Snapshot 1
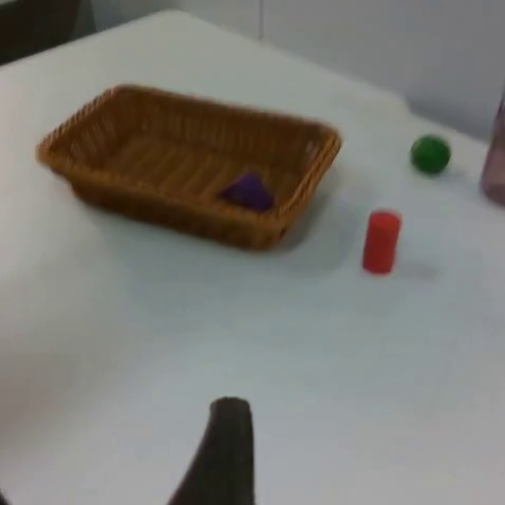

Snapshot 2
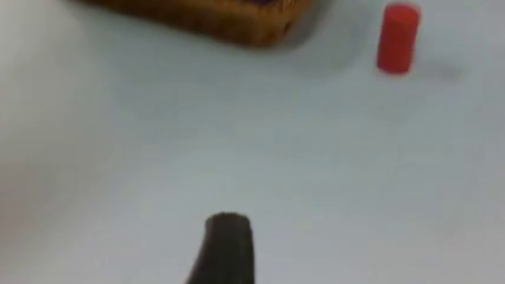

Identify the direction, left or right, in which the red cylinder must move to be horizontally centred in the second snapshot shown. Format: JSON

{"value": "left"}

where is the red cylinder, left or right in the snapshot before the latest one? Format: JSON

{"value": "right"}

